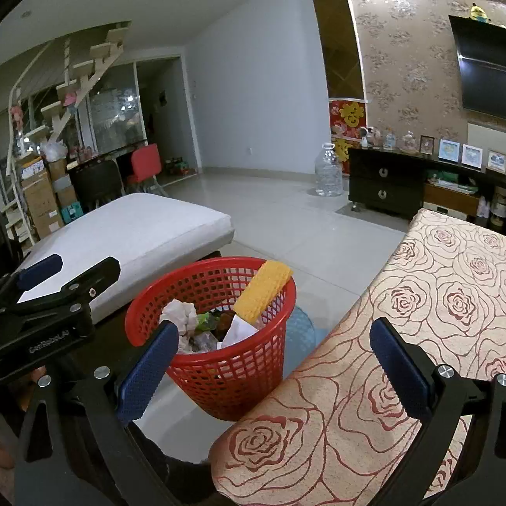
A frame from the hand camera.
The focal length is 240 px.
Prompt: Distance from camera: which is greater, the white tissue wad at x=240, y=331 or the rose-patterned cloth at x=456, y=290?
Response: rose-patterned cloth

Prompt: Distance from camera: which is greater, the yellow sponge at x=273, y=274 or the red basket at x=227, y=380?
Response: yellow sponge

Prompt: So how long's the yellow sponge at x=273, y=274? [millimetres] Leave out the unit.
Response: 78

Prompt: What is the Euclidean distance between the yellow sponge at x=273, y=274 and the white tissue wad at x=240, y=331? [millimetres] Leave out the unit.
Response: 75

